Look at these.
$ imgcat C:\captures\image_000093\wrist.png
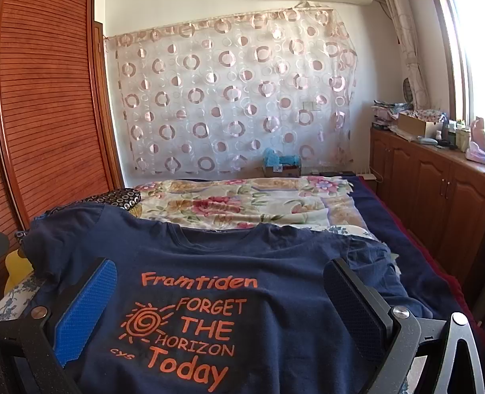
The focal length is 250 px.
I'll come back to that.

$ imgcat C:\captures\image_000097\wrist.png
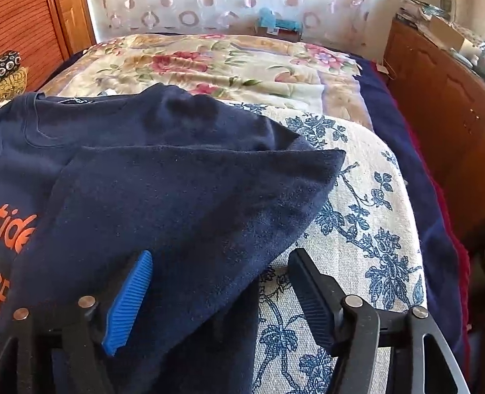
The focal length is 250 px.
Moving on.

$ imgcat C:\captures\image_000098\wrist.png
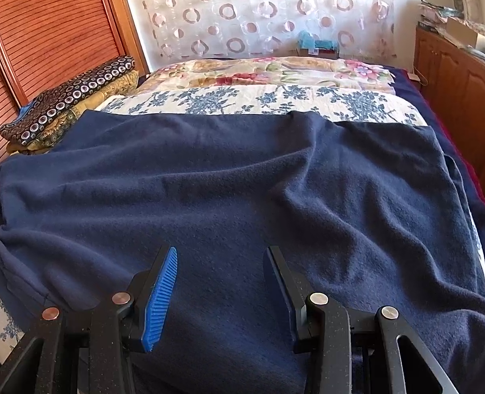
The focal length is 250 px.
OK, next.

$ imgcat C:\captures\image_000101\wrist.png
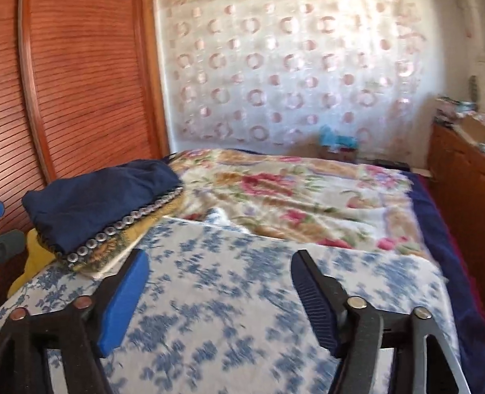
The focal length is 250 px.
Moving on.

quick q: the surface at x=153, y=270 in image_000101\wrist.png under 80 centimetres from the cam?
Yes.
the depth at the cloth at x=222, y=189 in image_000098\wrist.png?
Around 19 centimetres.
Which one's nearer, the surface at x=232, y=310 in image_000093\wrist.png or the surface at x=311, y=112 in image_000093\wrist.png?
The surface at x=232, y=310 in image_000093\wrist.png.
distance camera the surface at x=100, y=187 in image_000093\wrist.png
Around 125 centimetres.
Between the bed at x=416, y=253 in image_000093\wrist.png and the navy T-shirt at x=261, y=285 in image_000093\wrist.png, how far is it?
Around 75 centimetres.
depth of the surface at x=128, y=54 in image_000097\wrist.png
Around 92 centimetres.
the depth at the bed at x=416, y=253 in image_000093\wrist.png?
Around 77 centimetres.
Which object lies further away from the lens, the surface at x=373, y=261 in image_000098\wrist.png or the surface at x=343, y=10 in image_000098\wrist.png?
The surface at x=343, y=10 in image_000098\wrist.png.
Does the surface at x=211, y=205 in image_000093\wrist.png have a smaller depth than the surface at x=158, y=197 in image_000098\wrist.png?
No.
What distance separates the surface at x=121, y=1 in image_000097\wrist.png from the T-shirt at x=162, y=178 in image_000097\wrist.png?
Around 212 centimetres.
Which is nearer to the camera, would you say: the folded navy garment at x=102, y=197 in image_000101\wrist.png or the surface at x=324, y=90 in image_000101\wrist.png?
The folded navy garment at x=102, y=197 in image_000101\wrist.png.
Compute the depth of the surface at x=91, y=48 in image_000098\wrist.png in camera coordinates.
Around 88 centimetres.
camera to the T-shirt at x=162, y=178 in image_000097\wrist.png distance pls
Around 15 centimetres.
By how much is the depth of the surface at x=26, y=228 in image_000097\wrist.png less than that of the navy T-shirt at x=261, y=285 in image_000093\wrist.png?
26 centimetres.
